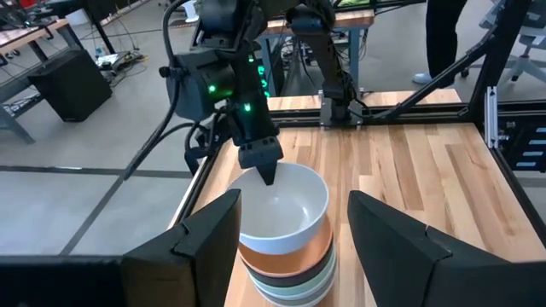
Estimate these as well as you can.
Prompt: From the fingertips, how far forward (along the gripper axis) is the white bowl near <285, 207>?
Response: 25.2 centimeters

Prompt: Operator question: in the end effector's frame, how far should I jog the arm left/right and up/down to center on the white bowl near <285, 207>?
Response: right: 0.4 centimeters, then down: 15.0 centimeters

